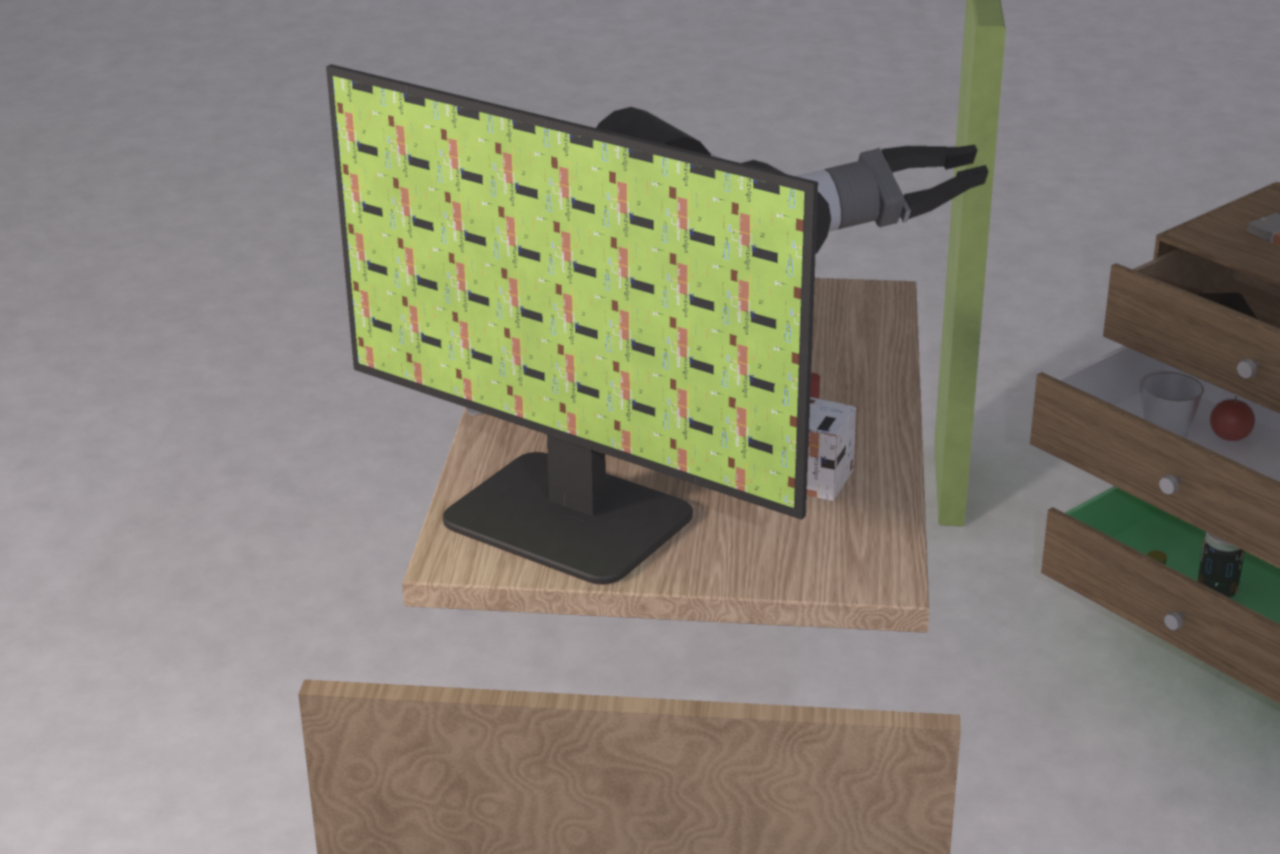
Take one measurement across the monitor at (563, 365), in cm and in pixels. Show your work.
Real size ≈ 44.4 cm
Edge pixels: (556, 569), (572, 122)
Size in pixels = sqrt((572 - 556)^2 + (569 - 122)^2) = 447 px
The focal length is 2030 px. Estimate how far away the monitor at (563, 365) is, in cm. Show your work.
Distance = focal length * real size / size in pixels = 2030 * 44.4 / 447 = 201.6 cm
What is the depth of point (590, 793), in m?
1.67
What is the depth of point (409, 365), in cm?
211.4
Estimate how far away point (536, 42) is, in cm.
583.1
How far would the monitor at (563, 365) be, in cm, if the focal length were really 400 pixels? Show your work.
Distance = focal length * real size / size in pixels = 400 * 44.4 / 447 = 39.7 cm
